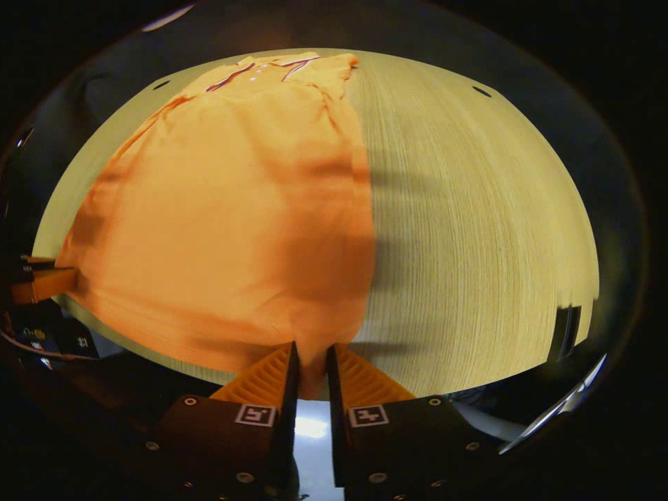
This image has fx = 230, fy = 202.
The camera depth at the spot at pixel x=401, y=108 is 8.1 in.
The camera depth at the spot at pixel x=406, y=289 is 5.3 in.
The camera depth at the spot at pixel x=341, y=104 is 7.6 in.
